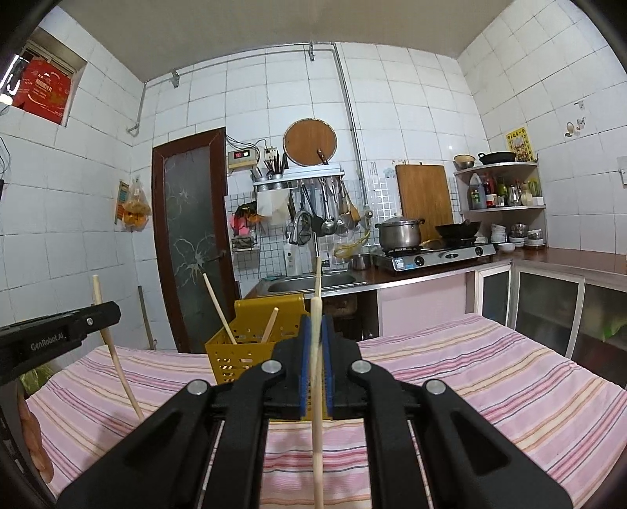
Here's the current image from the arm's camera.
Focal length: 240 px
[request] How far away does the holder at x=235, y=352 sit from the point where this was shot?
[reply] It's about 0.27 m away.
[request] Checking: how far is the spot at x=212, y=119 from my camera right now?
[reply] 1.52 m, roughly.
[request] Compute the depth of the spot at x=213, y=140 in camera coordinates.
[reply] Its depth is about 1.54 m.
